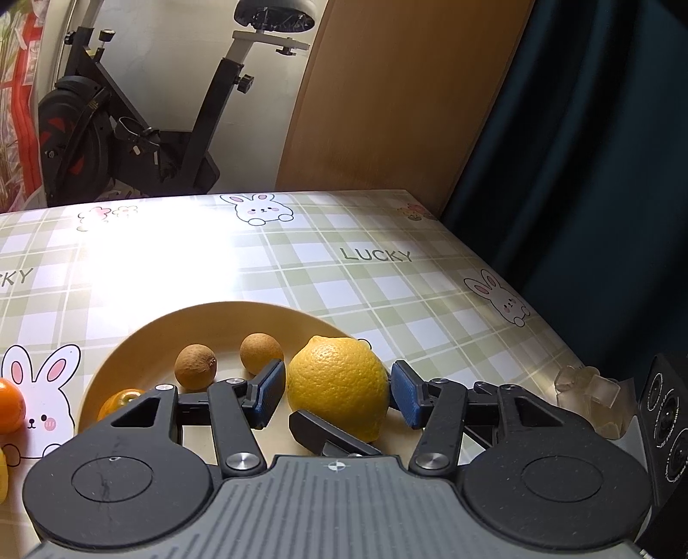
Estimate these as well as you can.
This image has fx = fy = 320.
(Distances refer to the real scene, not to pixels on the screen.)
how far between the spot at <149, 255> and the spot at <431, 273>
roughly 11.9 in
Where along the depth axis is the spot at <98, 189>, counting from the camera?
roughly 33.7 in
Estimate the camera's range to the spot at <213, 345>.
roughly 7.9 in
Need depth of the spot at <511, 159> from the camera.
roughly 18.0 in
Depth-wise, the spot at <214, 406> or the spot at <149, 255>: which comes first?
the spot at <214, 406>
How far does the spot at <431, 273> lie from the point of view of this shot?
roughly 14.4 in
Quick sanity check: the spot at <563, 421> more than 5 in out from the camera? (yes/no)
no
